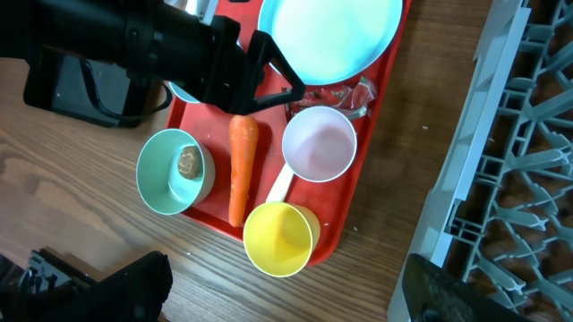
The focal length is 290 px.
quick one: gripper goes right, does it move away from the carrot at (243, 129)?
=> yes
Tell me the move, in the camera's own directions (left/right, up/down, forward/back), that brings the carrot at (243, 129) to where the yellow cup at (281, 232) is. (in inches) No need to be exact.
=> right by 2, then down by 5, then back by 0
